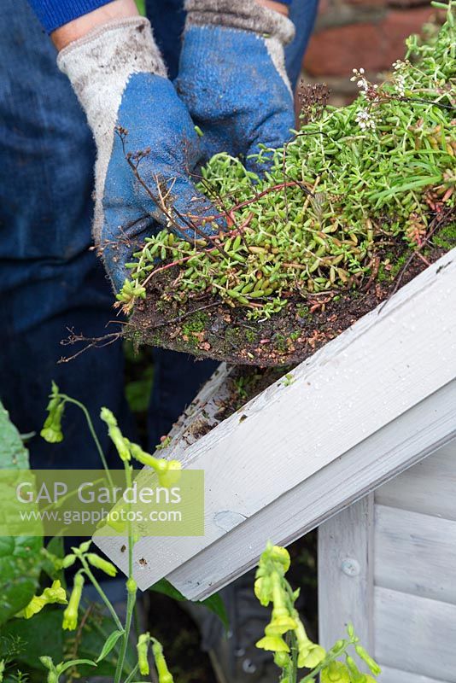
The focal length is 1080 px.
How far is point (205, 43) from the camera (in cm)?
84.9
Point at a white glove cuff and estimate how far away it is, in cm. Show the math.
Pixel: (108, 67)
Endpoints: (84, 109), (139, 17)
Size in pixels = √((139 - 84)² + (109 - 17)²) = 107 px
Actual size ≈ 8.0 cm
Distance = focal length · actual size / size in pixels = 1080 · 8.0 / 107 = 80.7 cm
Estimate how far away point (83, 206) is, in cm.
100.8
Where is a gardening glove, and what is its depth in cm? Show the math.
Pixel: (134, 140)
Endpoints: (114, 22), (121, 286)
Size in pixels = √((121 - 114)² + (286 - 22)²) = 264 px
Actual size ≈ 19.0 cm
Distance = focal length · actual size / size in pixels = 1080 · 19.0 / 264 = 77.7 cm
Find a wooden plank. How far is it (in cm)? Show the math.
Pixel: (347, 574)
Endpoints: (353, 504), (365, 669)
Size in pixels = √((365 - 353)² + (669 - 504)²) = 165 px
Actual size ≈ 11.5 cm
Distance = focal length · actual size / size in pixels = 1080 · 11.5 / 165 = 75.3 cm
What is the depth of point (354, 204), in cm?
67.6
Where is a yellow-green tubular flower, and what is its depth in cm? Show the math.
Pixel: (54, 417)
Endpoints: (51, 442), (55, 382)
Size in pixels = √((55 - 51)² + (442 - 382)²) = 60 px
Actual size ≈ 4.3 cm
Distance = focal length · actual size / size in pixels = 1080 · 4.3 / 60 = 77.4 cm
